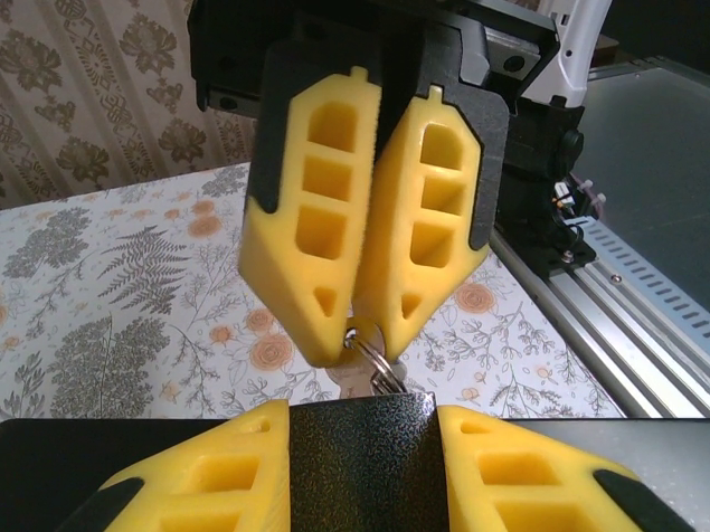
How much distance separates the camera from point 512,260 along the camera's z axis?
467mm

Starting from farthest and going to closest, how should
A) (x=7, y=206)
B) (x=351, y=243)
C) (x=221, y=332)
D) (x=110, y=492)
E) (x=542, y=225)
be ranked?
(x=7, y=206) > (x=542, y=225) > (x=221, y=332) > (x=351, y=243) > (x=110, y=492)

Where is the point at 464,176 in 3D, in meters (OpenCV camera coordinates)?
(0.026, -0.022, 0.104)

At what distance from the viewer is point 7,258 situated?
20.21 inches

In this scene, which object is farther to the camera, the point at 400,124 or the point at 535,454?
the point at 400,124

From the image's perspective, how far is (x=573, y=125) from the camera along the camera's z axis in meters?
0.404

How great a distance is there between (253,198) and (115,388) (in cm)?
36.4

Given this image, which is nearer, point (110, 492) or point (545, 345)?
point (110, 492)

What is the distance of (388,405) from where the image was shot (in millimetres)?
87

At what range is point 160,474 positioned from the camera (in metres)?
0.065

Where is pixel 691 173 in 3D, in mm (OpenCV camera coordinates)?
(445, -122, 566)

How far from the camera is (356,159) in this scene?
3.81 inches

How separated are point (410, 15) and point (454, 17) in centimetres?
1.3

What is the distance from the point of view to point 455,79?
0.106 metres

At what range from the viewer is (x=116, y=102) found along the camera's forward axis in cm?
59.4

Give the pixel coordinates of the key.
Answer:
(356, 378)

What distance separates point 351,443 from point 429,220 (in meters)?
0.051

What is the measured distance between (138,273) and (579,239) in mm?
484
